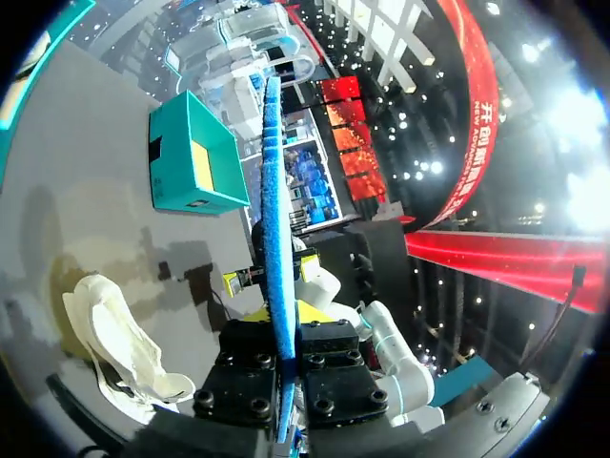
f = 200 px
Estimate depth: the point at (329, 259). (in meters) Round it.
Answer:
Depth: 2.52 meters.
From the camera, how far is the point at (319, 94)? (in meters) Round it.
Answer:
Looks like 5.75 meters.
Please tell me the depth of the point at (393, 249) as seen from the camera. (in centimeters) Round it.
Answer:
Estimated at 240 centimeters.
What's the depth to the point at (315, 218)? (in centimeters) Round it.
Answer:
I'd say 657 centimeters.
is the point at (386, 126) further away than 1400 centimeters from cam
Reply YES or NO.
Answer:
NO
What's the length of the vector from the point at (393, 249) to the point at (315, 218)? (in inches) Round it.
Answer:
I get 168 inches.
